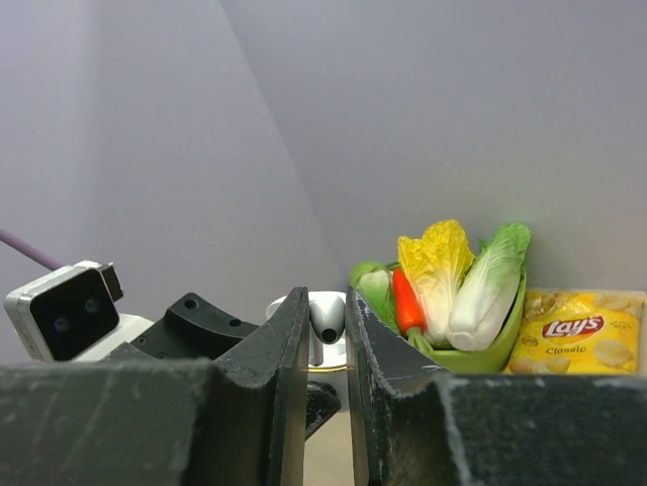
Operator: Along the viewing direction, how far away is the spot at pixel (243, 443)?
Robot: It's roughly 5.0 cm from the lens.
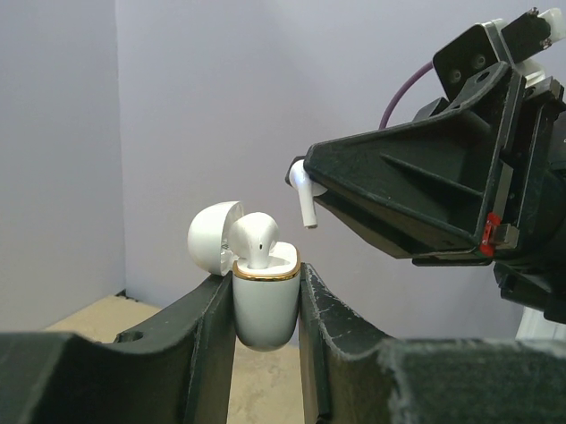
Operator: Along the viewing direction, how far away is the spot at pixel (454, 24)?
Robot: It's roughly 53.0 cm from the lens.
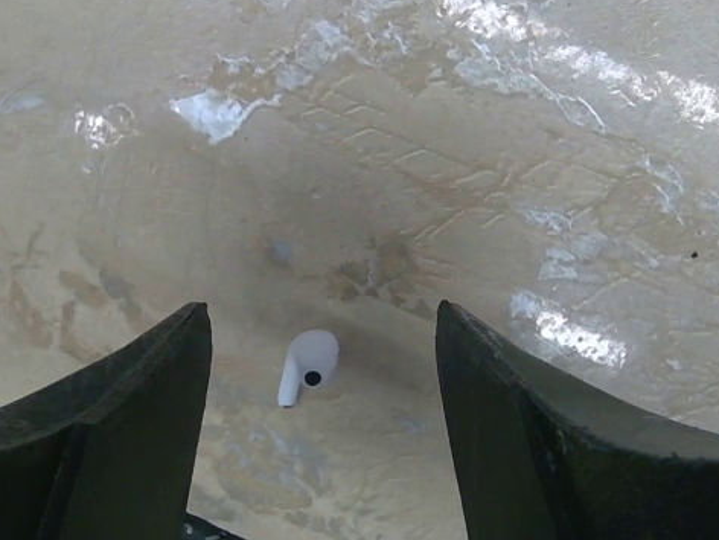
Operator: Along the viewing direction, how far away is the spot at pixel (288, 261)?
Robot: It's roughly 19.0 cm from the lens.
